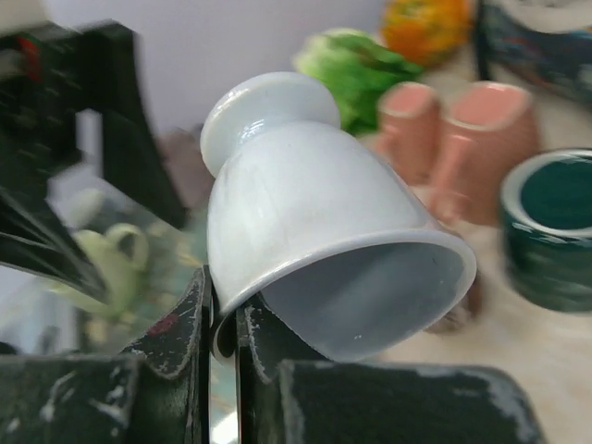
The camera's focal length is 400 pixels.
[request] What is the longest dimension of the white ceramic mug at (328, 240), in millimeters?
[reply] roughly 109 millimeters
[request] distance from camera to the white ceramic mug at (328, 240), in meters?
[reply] roughly 0.101 meters
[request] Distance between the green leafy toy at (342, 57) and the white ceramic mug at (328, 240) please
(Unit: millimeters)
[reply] roughly 412 millimeters
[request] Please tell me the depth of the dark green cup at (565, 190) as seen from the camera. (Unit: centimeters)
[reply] roughly 25.2 centimeters
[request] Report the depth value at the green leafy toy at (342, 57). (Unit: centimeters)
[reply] roughly 45.2 centimeters
